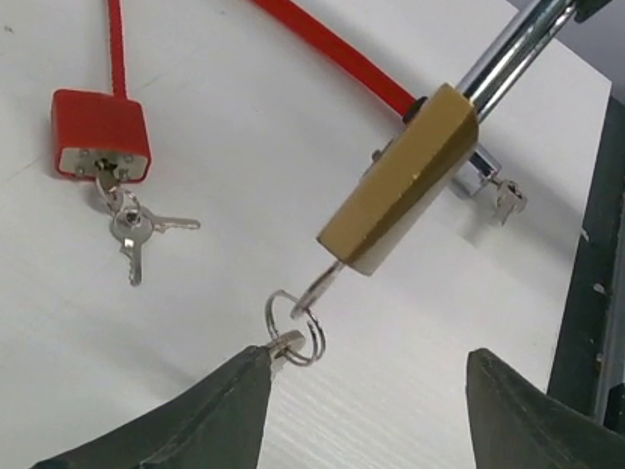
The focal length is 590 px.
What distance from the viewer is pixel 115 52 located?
0.282 meters

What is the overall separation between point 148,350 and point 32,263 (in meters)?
0.051

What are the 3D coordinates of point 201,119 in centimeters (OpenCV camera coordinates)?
(-5.1, -5.3, 28.8)

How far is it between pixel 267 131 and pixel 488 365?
203mm

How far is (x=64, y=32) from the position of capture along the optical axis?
28.8 cm

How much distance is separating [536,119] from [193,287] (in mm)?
296

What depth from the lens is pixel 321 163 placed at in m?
0.302

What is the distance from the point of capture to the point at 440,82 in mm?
394

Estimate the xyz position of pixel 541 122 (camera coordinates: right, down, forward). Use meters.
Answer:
(0.166, -0.081, 0.416)

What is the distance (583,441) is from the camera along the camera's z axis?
8.0 centimetres

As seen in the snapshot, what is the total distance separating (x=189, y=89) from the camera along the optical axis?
29.7 centimetres

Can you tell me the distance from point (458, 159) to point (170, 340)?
131 mm

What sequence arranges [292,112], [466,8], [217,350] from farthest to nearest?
[466,8] > [292,112] > [217,350]

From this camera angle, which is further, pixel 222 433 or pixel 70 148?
pixel 70 148

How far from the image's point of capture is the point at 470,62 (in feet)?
1.397

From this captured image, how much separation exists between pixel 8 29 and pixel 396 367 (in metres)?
0.223

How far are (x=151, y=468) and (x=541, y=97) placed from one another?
43.4 centimetres

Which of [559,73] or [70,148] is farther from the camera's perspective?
[559,73]

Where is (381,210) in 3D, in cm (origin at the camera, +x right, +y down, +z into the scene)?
(1.5, -0.5, 12.7)

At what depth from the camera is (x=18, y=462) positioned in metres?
0.177

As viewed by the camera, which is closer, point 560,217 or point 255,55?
point 255,55

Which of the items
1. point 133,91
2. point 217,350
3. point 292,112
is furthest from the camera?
point 292,112

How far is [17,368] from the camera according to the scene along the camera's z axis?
0.193 m
